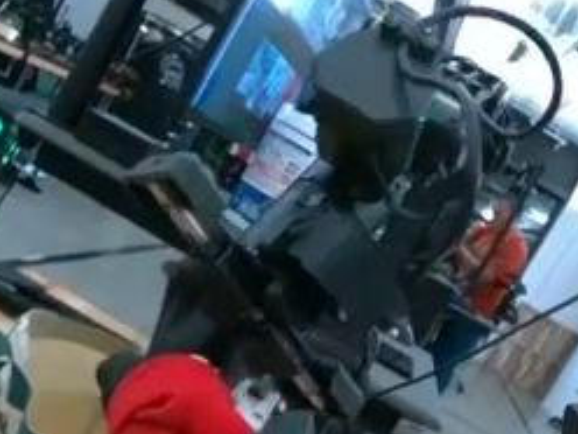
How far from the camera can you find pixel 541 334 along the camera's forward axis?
17.250 ft

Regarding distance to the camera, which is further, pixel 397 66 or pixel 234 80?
pixel 234 80

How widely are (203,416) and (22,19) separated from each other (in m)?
4.605

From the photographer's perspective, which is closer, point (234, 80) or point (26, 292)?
point (26, 292)

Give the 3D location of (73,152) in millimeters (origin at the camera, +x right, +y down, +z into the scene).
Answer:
(-310, -89, 1148)

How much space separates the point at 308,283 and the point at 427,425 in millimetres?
744

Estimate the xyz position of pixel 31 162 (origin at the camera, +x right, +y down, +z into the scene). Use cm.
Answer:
(-38.4, -7.9, 119.5)

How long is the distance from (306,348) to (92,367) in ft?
0.421

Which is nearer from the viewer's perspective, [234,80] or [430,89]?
[430,89]

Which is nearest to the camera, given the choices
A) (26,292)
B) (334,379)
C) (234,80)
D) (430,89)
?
(430,89)

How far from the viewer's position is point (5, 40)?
433.7 centimetres

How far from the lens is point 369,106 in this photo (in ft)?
1.241

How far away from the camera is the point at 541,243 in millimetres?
5130

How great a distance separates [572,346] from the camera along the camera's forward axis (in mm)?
5154

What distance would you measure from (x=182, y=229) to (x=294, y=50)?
0.988 m

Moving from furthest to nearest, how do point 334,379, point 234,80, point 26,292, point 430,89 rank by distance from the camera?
point 234,80
point 26,292
point 334,379
point 430,89

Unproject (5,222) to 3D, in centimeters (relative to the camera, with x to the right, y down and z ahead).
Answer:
(-141.5, 4.2, 396.8)

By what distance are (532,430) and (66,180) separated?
4.568 m

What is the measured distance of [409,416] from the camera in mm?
1078

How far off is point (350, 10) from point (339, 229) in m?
1.213

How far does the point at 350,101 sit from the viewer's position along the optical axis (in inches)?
14.87

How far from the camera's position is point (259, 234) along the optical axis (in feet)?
1.336

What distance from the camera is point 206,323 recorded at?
391 millimetres
